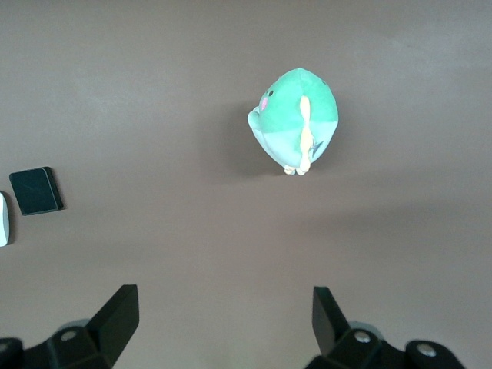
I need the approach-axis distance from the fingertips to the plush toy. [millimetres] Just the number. 215
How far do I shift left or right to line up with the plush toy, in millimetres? right 68
